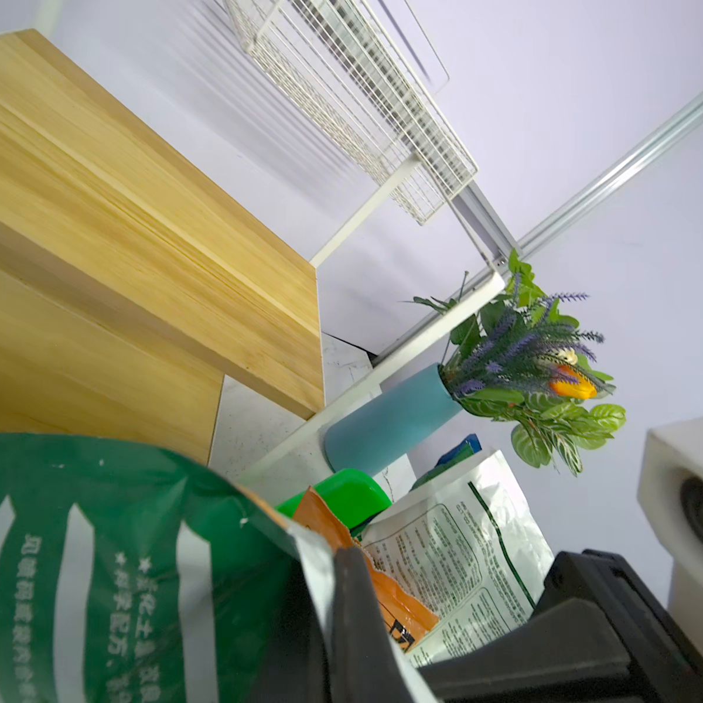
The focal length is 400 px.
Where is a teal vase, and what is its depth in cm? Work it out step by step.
Pixel: (385, 428)
Opposite edges: (330, 465), (445, 387)
Size in pixels = sqrt((445 - 330)^2 + (465 - 387)^2) = 139 px
Physical size ≈ 21.1 cm
Depth = focal length * physical size / size in pixels = 400 * 21.1 / 139 = 60.7 cm
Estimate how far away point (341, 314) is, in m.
0.82
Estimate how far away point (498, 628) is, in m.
0.33
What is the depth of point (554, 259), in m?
0.80
